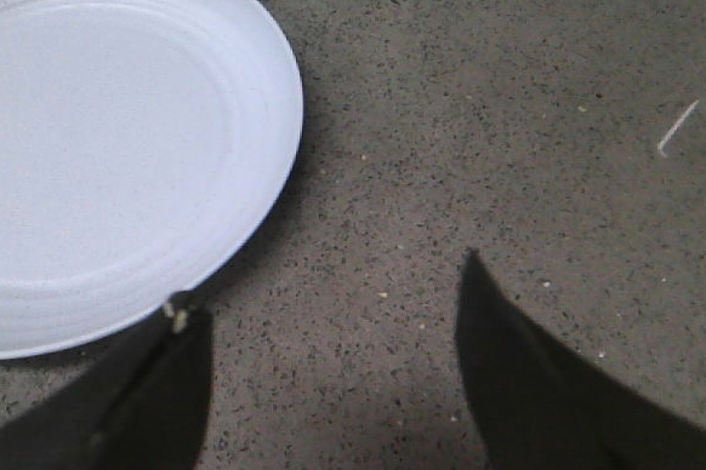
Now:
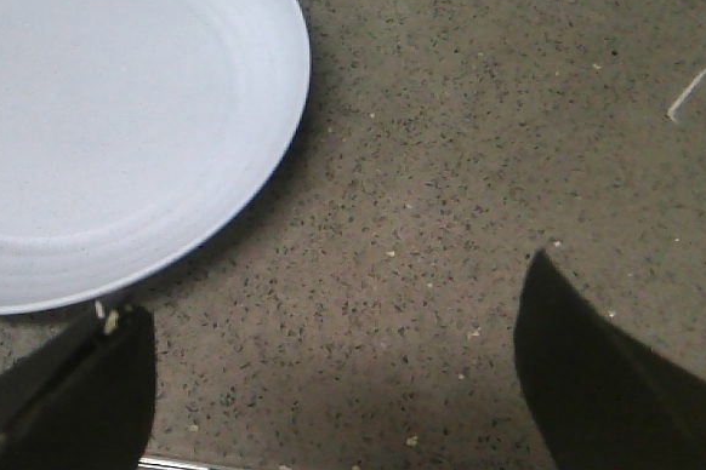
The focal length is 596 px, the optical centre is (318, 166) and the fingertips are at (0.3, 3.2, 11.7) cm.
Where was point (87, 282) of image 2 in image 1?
[83, 326]
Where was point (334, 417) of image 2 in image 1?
[327, 461]
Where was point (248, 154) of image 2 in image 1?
[243, 197]
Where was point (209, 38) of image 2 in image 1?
[205, 83]
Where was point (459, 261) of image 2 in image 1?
[450, 301]
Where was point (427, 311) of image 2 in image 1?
[419, 353]
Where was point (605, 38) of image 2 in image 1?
[590, 81]
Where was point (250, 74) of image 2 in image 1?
[245, 118]
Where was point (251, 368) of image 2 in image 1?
[244, 412]
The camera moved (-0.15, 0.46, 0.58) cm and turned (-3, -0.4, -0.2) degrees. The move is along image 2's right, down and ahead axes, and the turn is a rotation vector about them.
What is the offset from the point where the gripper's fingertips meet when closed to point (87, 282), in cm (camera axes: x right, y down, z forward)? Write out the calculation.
Match in image 1: (83, 326)
Lens distortion: small, but the shift is too small to rely on once the turn is undone
Estimated depth ≈ 22.5 cm
Right of the camera = (x - centre x) × depth / focal length = (87 - 318) × 22.5 / 596 = -8.7 cm
Down from the camera = (y - centre y) × depth / focal length = (282 - 166) × 22.5 / 596 = 4.4 cm
Offset = (right, down, depth) - fingertips = (-8.7, 4.4, 22.5) - (0.3, 3.2, 11.7) = (-9.0, 1.2, 10.8) cm
Between the fingers? no
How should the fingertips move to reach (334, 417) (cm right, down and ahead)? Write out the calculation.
Match in image 1: (327, 461)
Lens distortion: small
Without the rotation = (327, 461) rotated by (3, 0.4, 0.2) degrees = (330, 423)
Shift in y = 423 - 417 = 6 px, too small to triangulate
Estimated depth ≈ 22.0 cm
Right of the camera = (x - centre x) × depth / focal length = (334 - 318) × 22.0 / 596 = 0.6 cm
Down from the camera = (y - centre y) × depth / focal length = (417 - 166) × 22.0 / 596 = 9.3 cm
Offset = (right, down, depth) - fingertips = (0.6, 9.3, 22.0) - (0.3, 3.2, 11.7) = (0.3, 6.1, 10.3) cm
Between the fingers? no
